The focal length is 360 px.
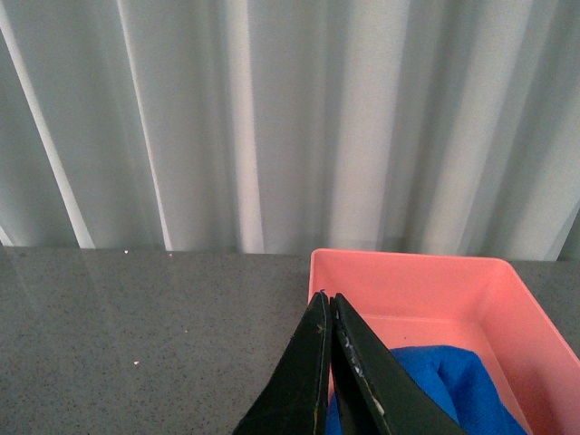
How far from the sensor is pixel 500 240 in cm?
62.9

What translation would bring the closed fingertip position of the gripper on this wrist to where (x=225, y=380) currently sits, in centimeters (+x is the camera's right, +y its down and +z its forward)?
(-8.2, 15.8, 30.9)

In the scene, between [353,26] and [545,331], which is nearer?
[545,331]

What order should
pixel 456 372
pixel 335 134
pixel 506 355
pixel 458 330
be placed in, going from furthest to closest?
pixel 335 134
pixel 458 330
pixel 506 355
pixel 456 372

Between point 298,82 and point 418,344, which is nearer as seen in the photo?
point 418,344

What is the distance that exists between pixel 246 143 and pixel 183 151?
0.340 feet

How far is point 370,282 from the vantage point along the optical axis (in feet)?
1.539

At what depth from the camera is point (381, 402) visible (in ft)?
0.201

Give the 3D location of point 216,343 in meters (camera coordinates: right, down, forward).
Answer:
(-0.094, 0.154, 0.457)

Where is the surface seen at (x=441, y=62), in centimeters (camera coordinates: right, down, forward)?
(20.4, -21.5, 48.3)

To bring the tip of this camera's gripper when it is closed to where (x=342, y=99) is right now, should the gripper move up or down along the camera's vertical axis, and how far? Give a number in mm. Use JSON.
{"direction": "up", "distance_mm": 191}

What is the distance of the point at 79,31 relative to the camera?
19.12 inches

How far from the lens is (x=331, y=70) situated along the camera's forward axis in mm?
485

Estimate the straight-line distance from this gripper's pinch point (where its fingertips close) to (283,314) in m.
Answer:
0.415

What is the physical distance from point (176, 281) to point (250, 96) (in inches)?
11.89

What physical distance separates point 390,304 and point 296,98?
31.3 centimetres

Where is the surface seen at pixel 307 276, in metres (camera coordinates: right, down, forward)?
(0.028, 0.088, 0.576)

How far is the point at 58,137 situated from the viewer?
0.536 meters

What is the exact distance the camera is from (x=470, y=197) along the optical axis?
0.536m

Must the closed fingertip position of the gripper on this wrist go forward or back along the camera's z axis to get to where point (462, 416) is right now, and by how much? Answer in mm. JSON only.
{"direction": "forward", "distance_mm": 213}

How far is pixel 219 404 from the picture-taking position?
1.259ft

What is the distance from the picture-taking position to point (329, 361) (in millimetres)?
75

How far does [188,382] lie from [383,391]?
15.72 inches

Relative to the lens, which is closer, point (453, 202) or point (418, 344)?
point (418, 344)

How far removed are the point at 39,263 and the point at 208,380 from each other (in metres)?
0.402

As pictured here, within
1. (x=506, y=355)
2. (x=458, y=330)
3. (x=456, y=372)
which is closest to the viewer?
(x=456, y=372)

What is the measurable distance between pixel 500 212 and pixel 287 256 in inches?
14.61
